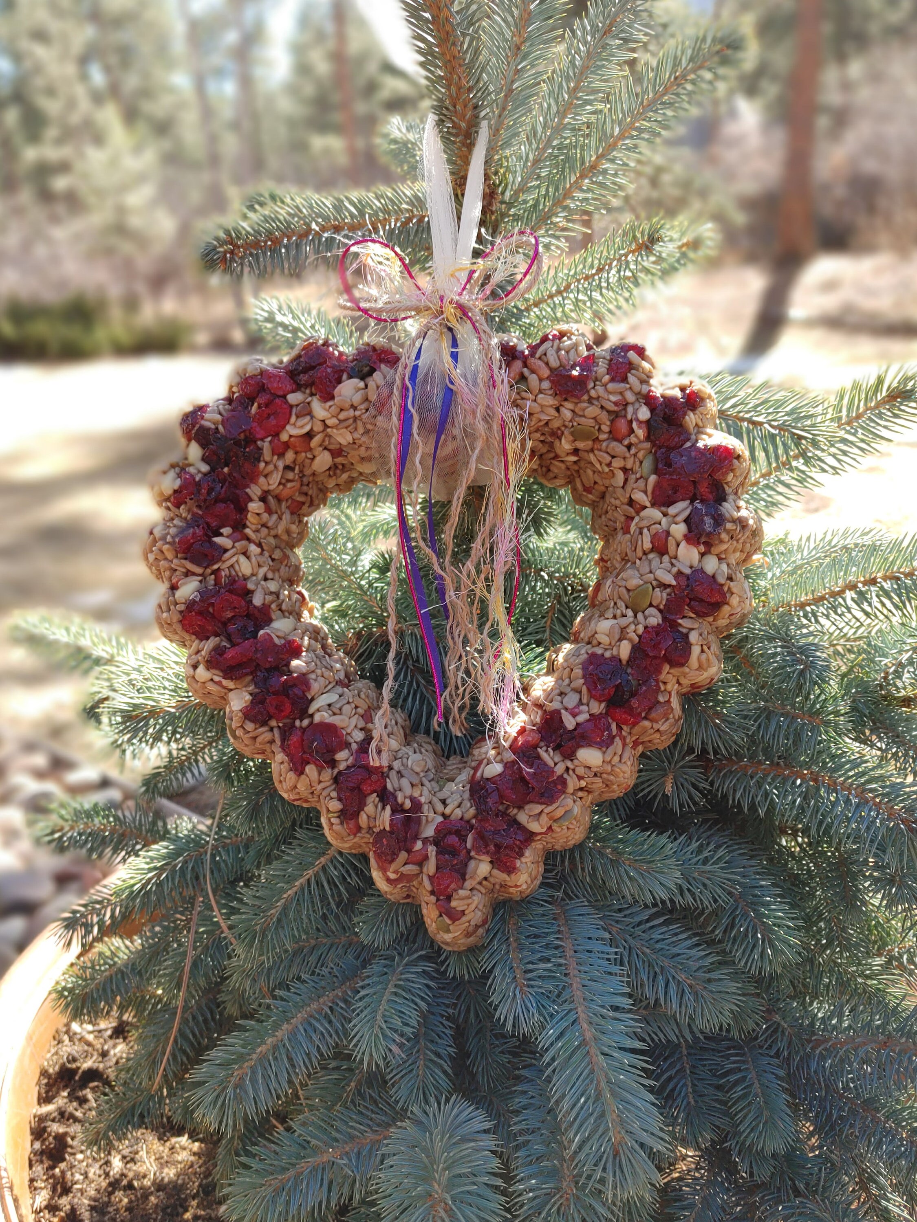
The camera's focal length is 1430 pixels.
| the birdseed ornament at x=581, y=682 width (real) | 21 cm |
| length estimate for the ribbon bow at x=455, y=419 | 22 cm |
